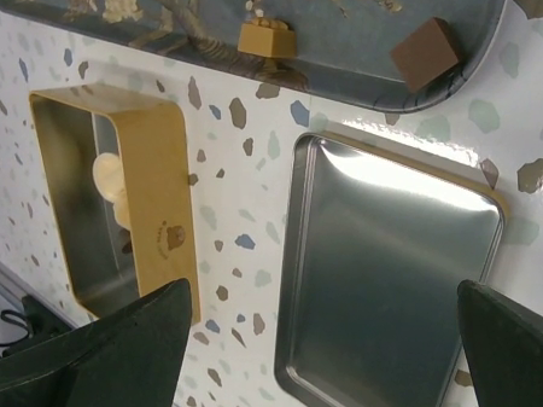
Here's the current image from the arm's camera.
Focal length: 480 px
### How far to go forward till I'm level with the brown square located at (425, 53), in cm?
9.3 cm

### Is the brown square located at (425, 53) left or right of the gripper, and by how much, in cm?
4.0 cm right

### What forward distance along the gripper's pointing direction separates the fingertips from the gold tin located at (162, 178), in cm?
15.5 cm

### From the jaws, how far left or right is the gold tin located at (162, 178), in cm?
11.3 cm left

